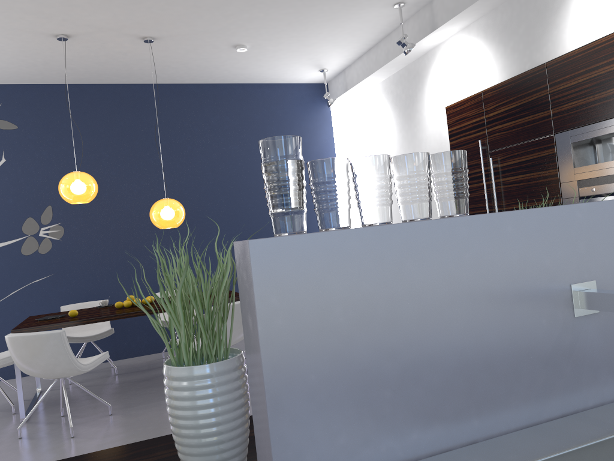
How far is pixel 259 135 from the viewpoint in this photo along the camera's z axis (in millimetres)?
7467

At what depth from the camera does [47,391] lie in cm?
417

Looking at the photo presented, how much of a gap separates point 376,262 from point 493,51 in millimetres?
4808

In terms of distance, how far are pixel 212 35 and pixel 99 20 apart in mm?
1148

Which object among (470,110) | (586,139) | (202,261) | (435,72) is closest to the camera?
(586,139)

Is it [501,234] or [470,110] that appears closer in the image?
[501,234]

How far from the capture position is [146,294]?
6837mm

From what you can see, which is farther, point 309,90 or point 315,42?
point 309,90

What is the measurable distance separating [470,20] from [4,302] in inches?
237

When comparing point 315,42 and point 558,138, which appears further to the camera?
point 315,42

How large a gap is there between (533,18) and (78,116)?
525cm

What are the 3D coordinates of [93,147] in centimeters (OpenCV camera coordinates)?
(-269, -105, 669)

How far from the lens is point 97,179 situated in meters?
6.69

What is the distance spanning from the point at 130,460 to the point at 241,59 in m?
5.90

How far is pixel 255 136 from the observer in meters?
7.45

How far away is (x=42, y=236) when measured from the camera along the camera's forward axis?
254 inches

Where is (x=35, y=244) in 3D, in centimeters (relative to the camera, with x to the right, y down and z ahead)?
(-328, 17, 641)

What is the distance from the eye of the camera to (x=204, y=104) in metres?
7.21

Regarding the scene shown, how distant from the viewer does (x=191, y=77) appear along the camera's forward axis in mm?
6901

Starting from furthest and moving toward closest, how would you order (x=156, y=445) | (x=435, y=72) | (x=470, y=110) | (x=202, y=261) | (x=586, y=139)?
(x=202, y=261) > (x=435, y=72) > (x=470, y=110) > (x=586, y=139) > (x=156, y=445)

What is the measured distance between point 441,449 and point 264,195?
6662mm

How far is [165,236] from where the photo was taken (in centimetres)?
695

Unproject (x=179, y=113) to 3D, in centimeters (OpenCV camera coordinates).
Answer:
(-170, -156, 709)
